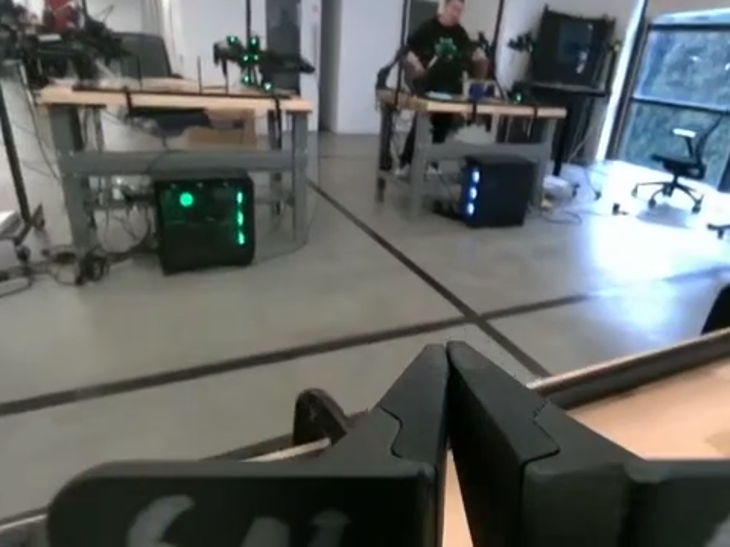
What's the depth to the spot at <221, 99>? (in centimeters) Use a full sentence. The spot at <221, 99> has a depth from the camera of 240.4 cm.
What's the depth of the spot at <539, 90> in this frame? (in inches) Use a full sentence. Relative to the camera, the spot at <539, 90> sits at a depth of 150.5 in.
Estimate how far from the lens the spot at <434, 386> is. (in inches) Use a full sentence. From where the picture was taken, the spot at <434, 386> is about 3.2 in away.
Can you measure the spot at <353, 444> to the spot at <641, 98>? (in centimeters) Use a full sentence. From the spot at <353, 444> to the spot at <641, 98> it is 607.5 cm.
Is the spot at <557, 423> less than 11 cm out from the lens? yep
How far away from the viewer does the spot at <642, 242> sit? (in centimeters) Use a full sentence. In this image, the depth of the spot at <642, 242> is roughly 340.3 cm.
